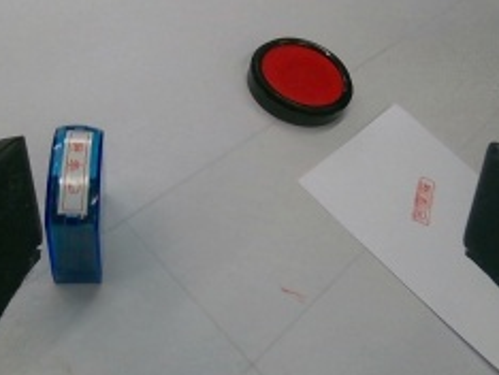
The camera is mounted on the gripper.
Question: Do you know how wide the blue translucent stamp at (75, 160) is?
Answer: 19mm

